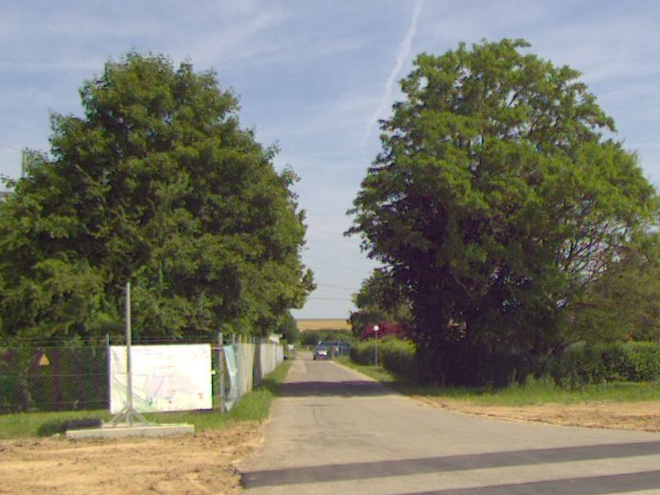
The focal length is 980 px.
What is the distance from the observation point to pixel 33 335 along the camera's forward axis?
34.0 m

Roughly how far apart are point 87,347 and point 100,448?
60.0ft

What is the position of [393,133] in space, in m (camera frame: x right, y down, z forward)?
(2.86, -4.86, 44.24)

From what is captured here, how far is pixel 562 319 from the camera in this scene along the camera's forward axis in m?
39.2

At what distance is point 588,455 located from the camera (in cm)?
1410

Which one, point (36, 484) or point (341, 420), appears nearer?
point (36, 484)

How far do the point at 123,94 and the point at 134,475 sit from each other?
26842 mm

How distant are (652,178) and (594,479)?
3386cm

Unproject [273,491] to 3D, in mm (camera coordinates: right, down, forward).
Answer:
(-640, 2638, 10962)

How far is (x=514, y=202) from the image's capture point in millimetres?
38670

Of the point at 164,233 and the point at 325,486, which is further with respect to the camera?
the point at 164,233

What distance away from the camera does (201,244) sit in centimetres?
3488

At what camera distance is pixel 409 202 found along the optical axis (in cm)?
3908

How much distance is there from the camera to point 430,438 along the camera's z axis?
16837mm

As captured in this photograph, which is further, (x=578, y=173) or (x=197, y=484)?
(x=578, y=173)

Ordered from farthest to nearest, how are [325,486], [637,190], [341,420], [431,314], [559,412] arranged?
[431,314], [637,190], [559,412], [341,420], [325,486]

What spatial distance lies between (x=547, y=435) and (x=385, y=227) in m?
25.3

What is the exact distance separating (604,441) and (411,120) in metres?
25.7

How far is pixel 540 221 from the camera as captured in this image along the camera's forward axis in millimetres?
37307

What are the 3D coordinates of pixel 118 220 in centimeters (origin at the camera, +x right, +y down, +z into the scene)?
(-746, -88, 3519)

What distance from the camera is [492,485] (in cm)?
1071

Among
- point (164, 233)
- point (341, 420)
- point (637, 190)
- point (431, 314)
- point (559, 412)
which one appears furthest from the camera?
point (431, 314)

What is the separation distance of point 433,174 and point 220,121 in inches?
342
